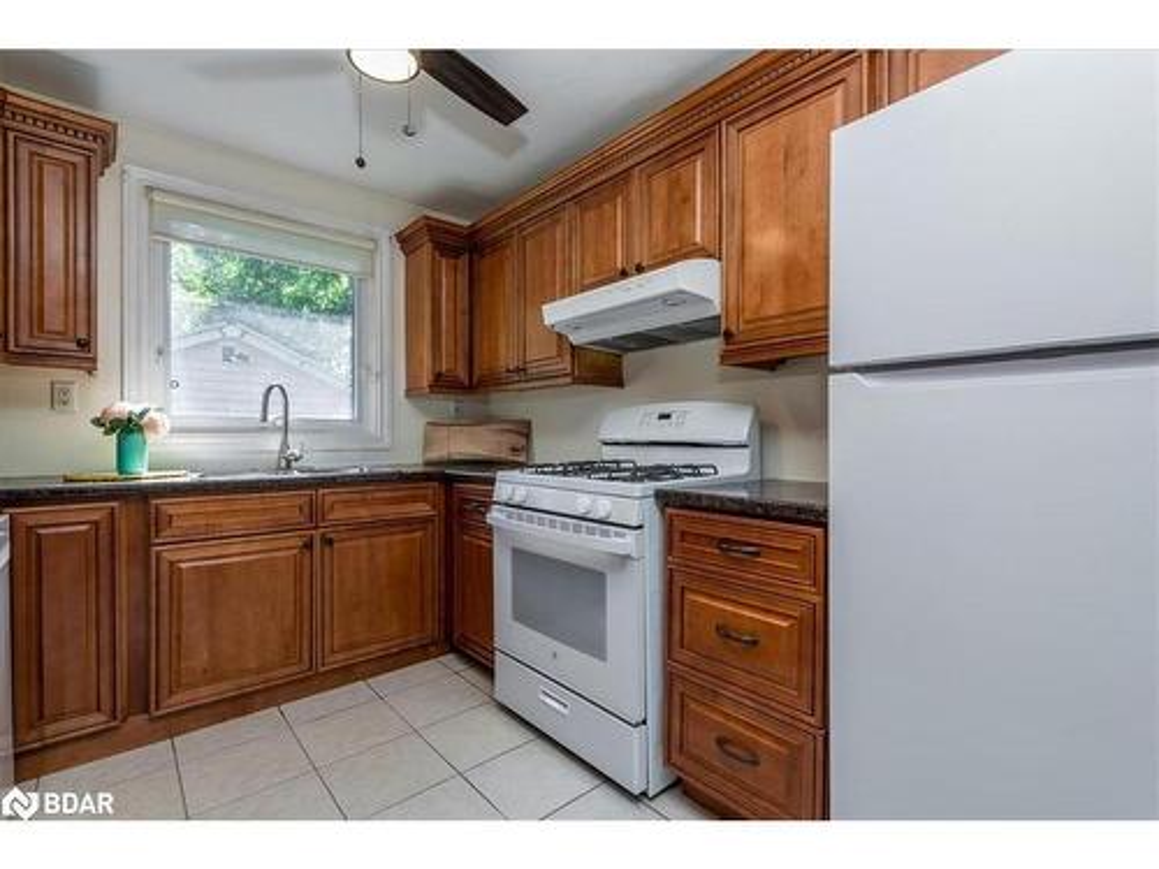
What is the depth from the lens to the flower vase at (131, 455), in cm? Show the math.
Opposite edges: (132, 427), (132, 477)
True size parallel to the image plane ≈ 18.3 cm
Size in pixels = 477 - 427 = 50 px
Focal length ≈ 550 px
Distance from the camera = focal length · true size / size in pixels = 550 · 18.3 / 50 = 201.3 cm
